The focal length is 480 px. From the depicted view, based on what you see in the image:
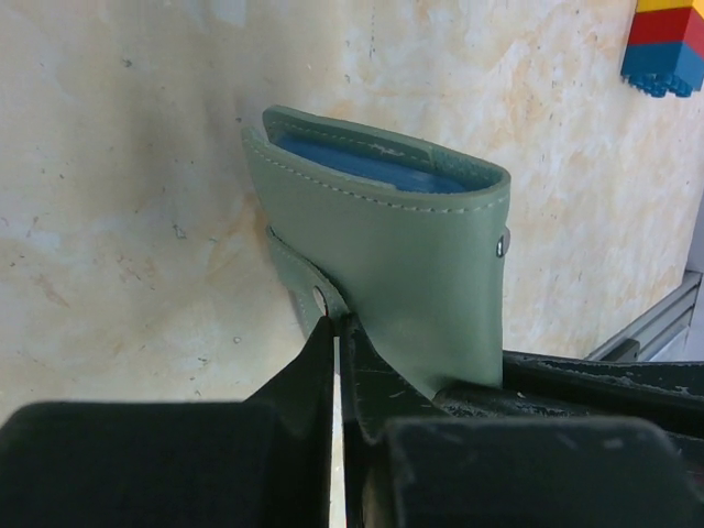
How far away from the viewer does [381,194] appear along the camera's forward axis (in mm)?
102

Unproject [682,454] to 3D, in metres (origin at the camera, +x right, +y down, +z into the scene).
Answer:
(0.073, 0.042, 0.106)

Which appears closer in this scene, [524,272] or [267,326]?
[267,326]

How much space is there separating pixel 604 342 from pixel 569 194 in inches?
7.56

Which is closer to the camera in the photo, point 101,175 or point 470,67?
point 101,175

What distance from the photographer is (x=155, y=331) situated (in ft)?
0.49

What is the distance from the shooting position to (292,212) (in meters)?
0.13

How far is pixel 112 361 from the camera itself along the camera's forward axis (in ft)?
0.47

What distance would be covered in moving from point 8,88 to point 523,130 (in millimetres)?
234

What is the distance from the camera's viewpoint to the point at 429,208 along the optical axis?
0.10 m

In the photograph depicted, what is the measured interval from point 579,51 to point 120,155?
0.875 feet

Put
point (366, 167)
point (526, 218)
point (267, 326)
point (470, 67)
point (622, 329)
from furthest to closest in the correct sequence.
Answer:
1. point (622, 329)
2. point (526, 218)
3. point (470, 67)
4. point (267, 326)
5. point (366, 167)

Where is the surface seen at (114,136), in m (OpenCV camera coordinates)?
(-0.065, -0.035, 0.129)

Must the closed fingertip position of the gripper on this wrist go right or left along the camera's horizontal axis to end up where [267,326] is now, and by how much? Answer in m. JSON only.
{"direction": "left", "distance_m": 0.028}

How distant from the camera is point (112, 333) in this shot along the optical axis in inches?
5.57

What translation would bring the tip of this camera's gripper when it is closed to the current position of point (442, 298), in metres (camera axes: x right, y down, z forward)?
(0.025, -0.011, -0.035)

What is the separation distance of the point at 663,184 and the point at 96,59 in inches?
18.72

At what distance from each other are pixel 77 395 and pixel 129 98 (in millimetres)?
88

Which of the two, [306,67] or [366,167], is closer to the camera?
[366,167]

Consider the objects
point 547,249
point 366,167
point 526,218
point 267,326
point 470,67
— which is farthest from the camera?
point 547,249

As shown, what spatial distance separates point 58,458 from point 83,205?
4.47 inches

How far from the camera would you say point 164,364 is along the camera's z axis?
0.510 ft

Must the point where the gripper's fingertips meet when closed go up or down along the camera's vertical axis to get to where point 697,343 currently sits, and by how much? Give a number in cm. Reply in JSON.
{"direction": "down", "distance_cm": 8.5}

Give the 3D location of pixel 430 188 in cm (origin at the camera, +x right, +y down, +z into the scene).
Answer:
(1.7, -1.7, 10.7)

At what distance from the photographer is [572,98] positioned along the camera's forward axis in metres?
0.29

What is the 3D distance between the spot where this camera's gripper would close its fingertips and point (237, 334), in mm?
44

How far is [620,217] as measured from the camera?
15.33 inches
